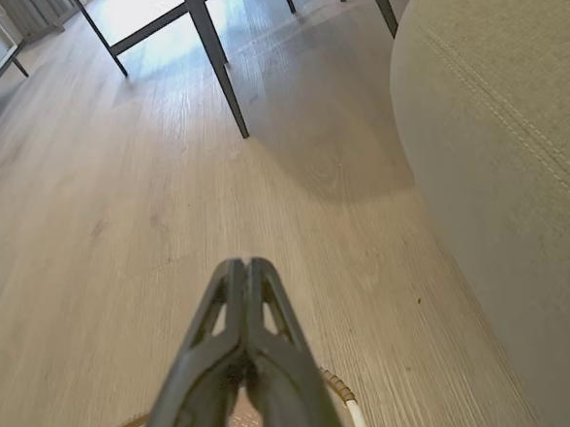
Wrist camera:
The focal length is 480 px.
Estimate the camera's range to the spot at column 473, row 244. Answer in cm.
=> 40.6 cm.
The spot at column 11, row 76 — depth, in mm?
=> 2806 mm.
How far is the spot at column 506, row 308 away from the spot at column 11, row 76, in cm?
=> 320.0 cm.
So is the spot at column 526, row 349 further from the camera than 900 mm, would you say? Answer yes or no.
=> No.
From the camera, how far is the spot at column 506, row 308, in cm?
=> 38.4 cm.
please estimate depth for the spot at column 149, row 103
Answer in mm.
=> 1501 mm.
